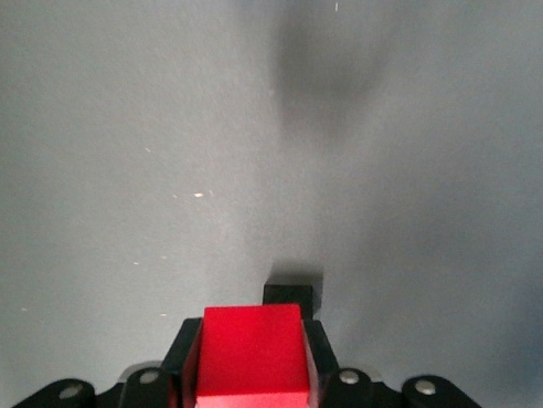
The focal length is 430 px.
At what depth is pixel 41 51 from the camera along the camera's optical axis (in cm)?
21.8

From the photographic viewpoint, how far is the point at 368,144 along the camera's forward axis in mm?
239

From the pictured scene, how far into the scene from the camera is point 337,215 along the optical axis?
0.267 metres

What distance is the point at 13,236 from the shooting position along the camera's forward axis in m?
0.286

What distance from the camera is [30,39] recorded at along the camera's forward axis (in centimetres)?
21.4

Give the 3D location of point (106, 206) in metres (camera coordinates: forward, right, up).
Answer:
(0.270, -0.104, -0.001)

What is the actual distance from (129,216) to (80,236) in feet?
0.134

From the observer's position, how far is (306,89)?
22.3cm

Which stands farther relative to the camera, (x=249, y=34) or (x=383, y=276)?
(x=383, y=276)

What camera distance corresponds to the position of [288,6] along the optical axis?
20.1 cm

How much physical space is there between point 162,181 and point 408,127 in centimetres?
14.6

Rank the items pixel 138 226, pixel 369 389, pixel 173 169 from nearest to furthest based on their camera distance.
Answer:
1. pixel 369 389
2. pixel 173 169
3. pixel 138 226

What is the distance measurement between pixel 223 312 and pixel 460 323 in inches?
9.16

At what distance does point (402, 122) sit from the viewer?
231mm

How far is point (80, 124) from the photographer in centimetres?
23.9

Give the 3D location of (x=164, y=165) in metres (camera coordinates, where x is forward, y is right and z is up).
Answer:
(0.252, -0.063, 0.023)

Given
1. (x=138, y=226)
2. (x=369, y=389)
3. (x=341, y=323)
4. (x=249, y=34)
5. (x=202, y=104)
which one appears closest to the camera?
(x=369, y=389)

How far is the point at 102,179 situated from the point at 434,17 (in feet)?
0.669

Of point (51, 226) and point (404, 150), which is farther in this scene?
point (51, 226)

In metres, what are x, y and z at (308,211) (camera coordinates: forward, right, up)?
(0.266, 0.023, -0.005)

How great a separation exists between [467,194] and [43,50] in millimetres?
249

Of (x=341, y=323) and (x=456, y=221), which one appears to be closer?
(x=456, y=221)

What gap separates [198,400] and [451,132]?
0.618ft
